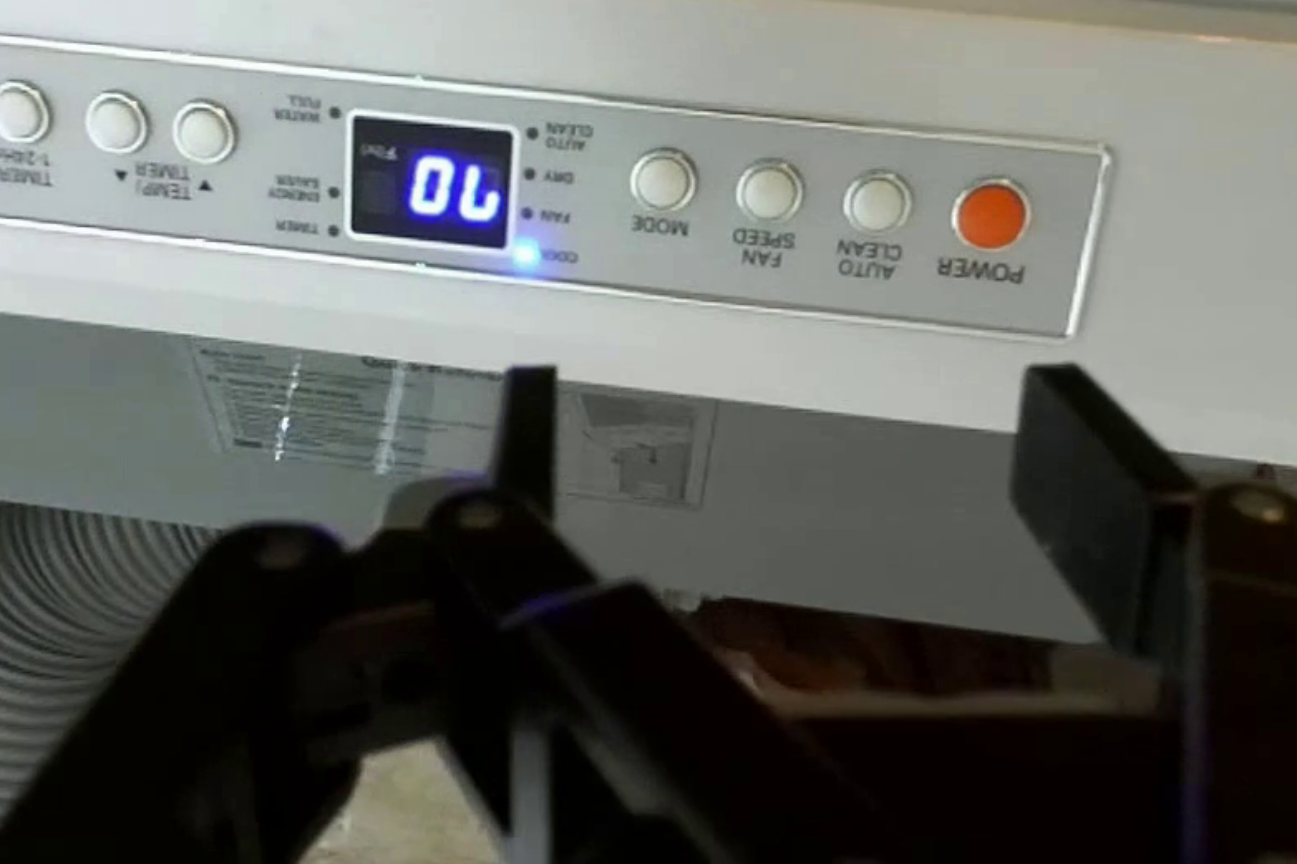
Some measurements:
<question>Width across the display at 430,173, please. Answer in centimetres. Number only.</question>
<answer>4.1</answer>
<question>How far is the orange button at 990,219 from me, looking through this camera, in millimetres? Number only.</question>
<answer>289</answer>
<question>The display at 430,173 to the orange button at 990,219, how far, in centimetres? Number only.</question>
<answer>13.6</answer>
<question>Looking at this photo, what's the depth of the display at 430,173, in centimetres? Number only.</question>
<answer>30.1</answer>
